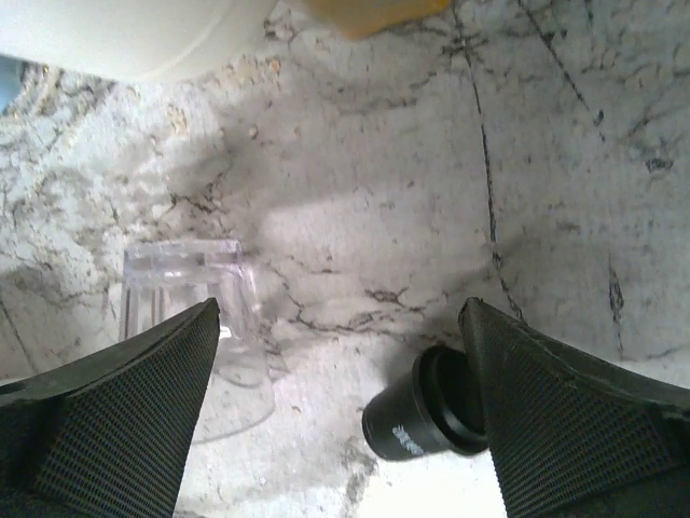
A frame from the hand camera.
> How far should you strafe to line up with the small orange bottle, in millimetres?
Right by 9 mm
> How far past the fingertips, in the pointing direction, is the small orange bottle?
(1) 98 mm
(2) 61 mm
(2) 61 mm
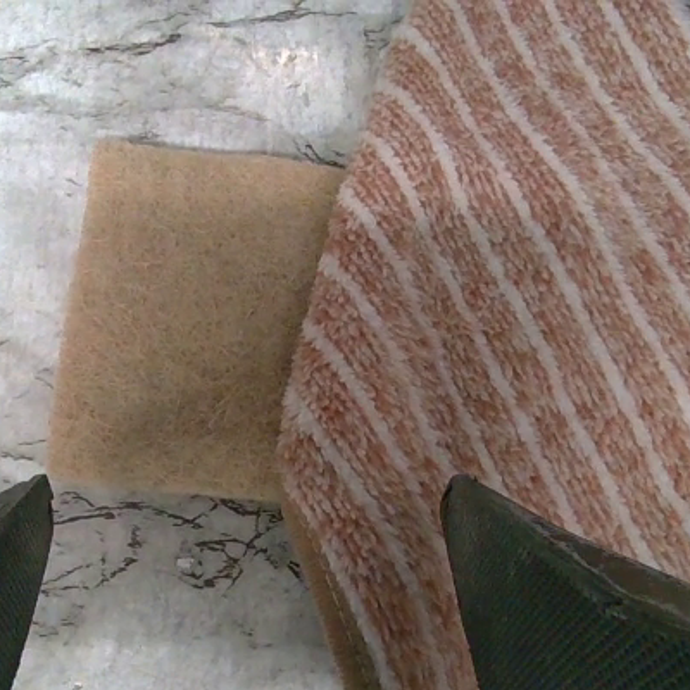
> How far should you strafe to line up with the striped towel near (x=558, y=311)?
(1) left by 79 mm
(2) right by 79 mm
(2) right by 79 mm
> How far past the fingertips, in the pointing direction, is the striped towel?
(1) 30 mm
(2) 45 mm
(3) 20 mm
(2) 45 mm
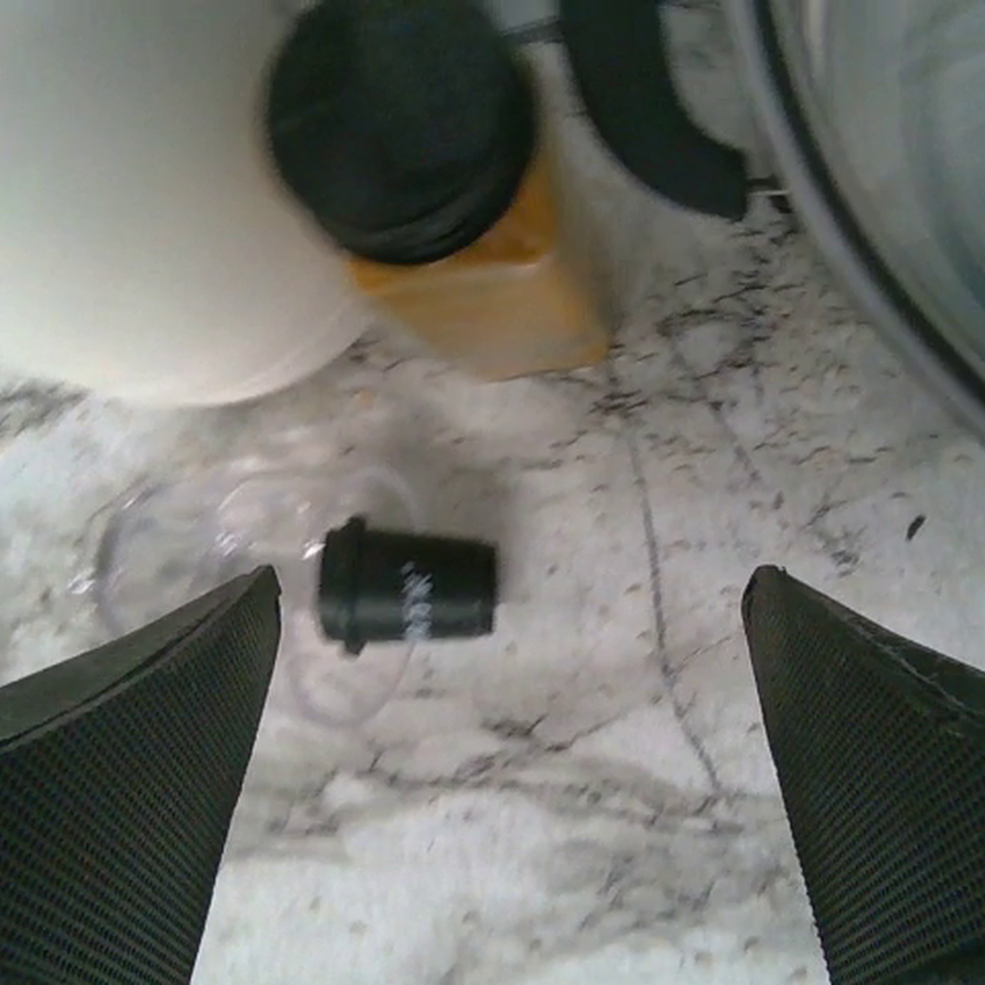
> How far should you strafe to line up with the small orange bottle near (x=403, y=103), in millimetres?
Left by 12 mm
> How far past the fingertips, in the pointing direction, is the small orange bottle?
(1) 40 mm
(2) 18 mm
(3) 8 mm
(1) 40 mm
